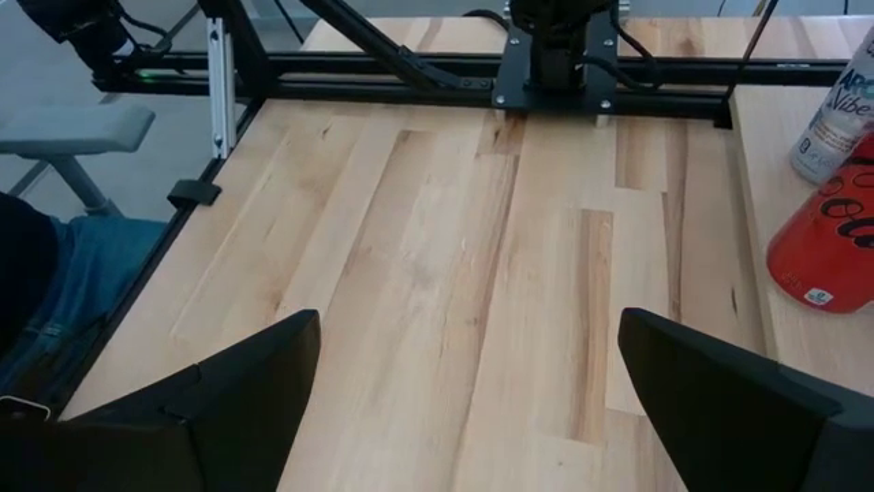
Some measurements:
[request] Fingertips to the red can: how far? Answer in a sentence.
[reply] Distance from the claw tips to the red can is estimated at 26.3 centimeters.
